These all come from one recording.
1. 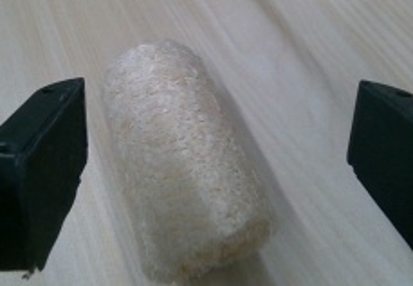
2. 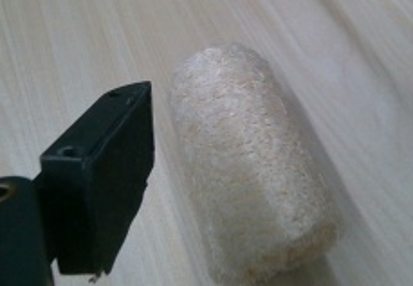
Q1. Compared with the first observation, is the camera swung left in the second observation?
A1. yes

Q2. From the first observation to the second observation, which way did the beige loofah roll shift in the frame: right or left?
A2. right

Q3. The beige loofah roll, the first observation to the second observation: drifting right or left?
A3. right

